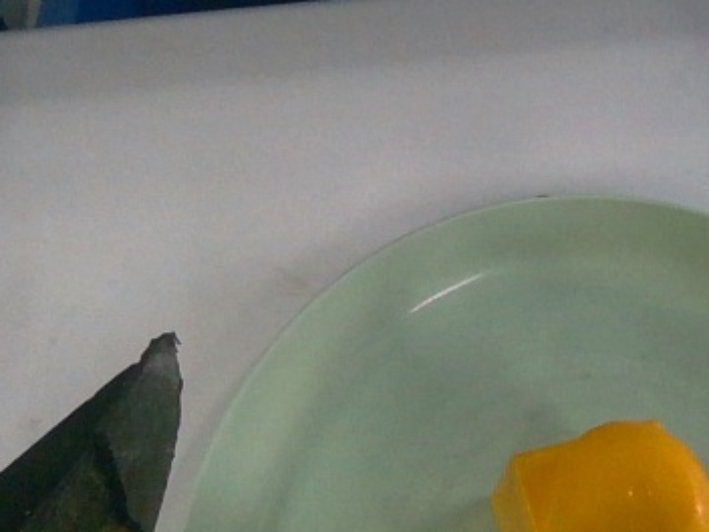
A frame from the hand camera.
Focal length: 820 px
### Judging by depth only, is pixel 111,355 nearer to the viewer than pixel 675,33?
Yes.

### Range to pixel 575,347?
Approx. 20.2 centimeters.

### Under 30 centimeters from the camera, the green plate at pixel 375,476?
Yes.

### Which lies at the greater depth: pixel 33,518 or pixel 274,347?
Pixel 274,347.

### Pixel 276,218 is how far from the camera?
Approx. 23.1 centimeters.

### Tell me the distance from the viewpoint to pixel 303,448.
Approx. 19.1 centimeters.

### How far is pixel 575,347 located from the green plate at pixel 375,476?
Approx. 5.8 centimeters.

